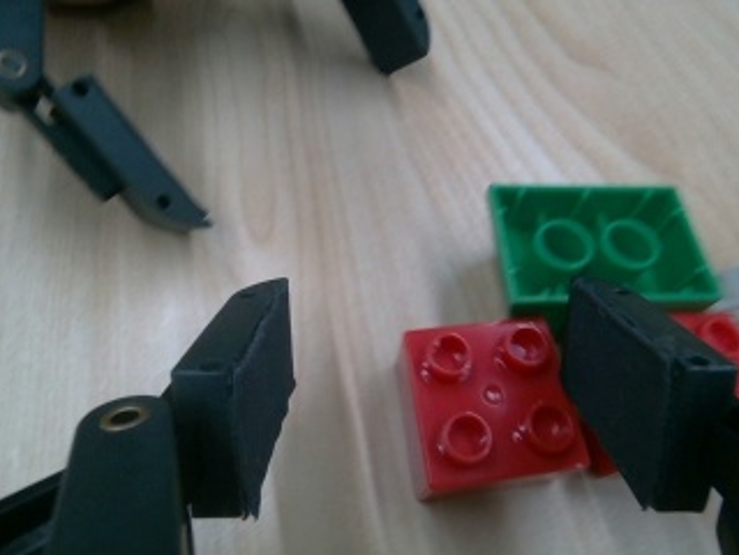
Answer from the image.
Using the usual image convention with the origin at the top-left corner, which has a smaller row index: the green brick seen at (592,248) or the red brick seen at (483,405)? the green brick
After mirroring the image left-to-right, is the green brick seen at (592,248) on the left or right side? left
